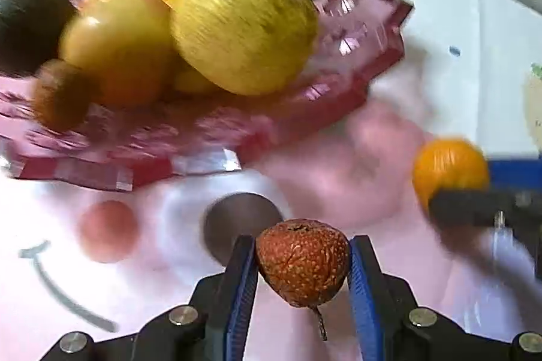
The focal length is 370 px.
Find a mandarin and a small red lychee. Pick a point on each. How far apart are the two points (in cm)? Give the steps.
Mandarin: at (449, 169), depth ≈ 16.8 cm
Small red lychee: at (302, 268), depth ≈ 10.3 cm
Offset across the image ≈ 7.6 cm
Depth offset = 16.8 - 10.3 = 6.5 cm
Total distance = √(offset across the image² + depth offset²) = √(7.6² + 6.5²) = 10.0 cm
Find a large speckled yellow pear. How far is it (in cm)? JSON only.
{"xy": [244, 30], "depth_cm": 15.0}
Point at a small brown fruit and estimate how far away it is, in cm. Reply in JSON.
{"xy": [61, 102], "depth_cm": 14.3}
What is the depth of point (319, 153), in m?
0.210
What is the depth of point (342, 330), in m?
0.161
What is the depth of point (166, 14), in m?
0.165
